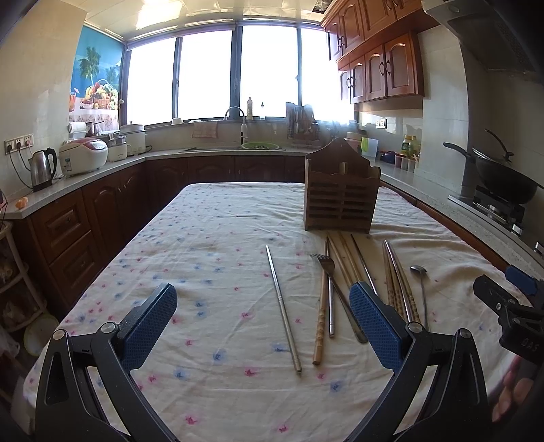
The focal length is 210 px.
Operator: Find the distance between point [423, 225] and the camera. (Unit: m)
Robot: 0.436 m
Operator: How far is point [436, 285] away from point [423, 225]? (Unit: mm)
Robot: 268 mm
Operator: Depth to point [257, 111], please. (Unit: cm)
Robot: 187.3 cm
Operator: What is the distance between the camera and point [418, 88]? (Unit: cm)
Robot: 70.1 cm
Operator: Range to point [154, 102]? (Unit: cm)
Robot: 183.6 cm
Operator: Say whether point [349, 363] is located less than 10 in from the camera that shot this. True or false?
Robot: true
